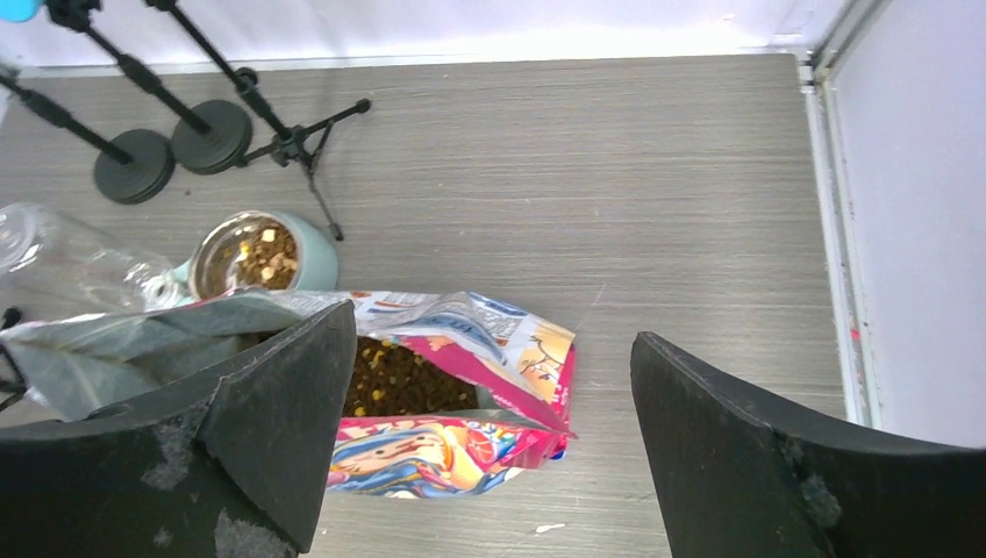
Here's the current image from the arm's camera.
**How far should the end effector advance along its axis to be level with the food bag at pixel (93, 359) in cm? Number only.**
6.0

**Left or right of the gripper: the food bag at pixel (93, 359)?**
left

